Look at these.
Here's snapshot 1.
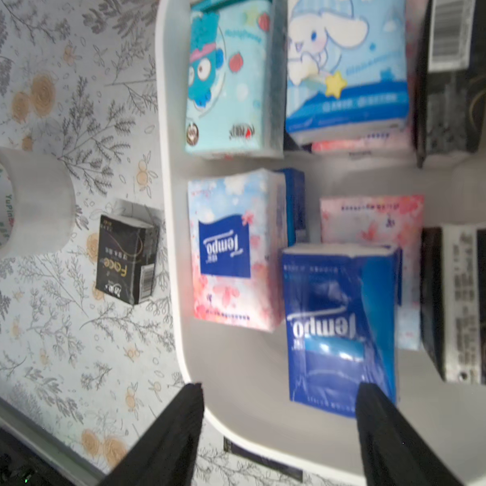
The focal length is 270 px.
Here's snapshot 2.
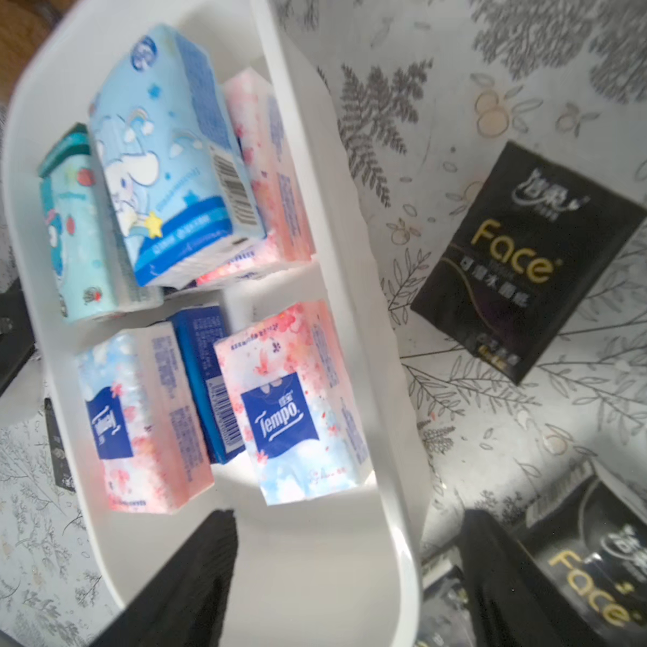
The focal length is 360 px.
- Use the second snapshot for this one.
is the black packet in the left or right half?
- Right
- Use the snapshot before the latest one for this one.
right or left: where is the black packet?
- Left
